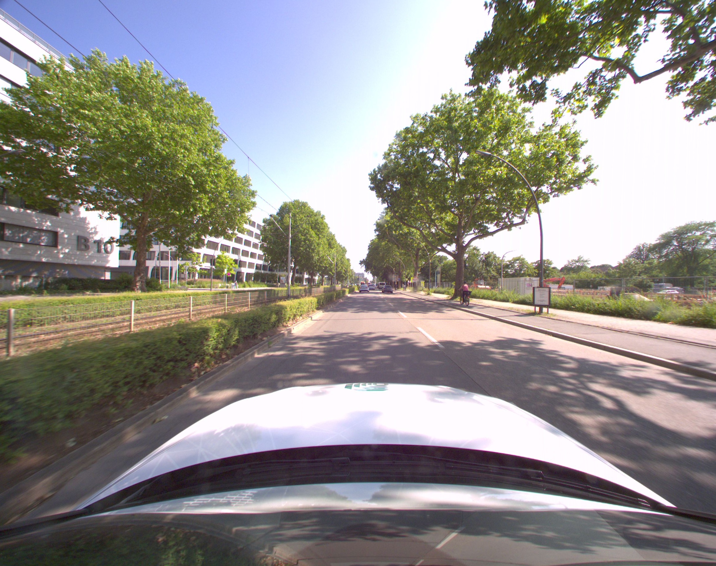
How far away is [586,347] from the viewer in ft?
23.6

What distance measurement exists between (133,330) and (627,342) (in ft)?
46.5

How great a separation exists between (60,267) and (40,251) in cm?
285

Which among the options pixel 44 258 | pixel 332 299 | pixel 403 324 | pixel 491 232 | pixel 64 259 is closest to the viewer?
pixel 403 324

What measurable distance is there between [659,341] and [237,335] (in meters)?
10.7

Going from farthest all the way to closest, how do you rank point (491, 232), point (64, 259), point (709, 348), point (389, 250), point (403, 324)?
point (389, 250), point (64, 259), point (491, 232), point (403, 324), point (709, 348)

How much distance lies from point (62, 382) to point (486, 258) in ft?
271

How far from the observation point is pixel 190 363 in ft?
13.2

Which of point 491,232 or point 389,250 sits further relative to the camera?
point 389,250

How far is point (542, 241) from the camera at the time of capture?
13490mm

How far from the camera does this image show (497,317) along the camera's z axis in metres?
13.0

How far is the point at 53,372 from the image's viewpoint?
233 cm

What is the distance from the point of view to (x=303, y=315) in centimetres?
1141

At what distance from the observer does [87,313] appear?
9.42 meters

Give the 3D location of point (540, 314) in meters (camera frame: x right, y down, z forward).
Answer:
(8.73, 1.63, 13.18)

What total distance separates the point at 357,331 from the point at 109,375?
6630 millimetres

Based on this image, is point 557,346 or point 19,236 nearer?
point 557,346

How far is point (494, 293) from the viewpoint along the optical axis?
2642cm

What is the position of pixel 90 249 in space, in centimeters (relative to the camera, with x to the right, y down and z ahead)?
(-3243, -372, 3186)

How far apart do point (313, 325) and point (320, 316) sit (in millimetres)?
2655

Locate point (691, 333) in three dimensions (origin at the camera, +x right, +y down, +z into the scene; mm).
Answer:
(10058, 1569, 8206)

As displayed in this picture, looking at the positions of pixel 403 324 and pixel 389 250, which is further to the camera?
pixel 389 250

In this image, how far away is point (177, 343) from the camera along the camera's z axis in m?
3.79
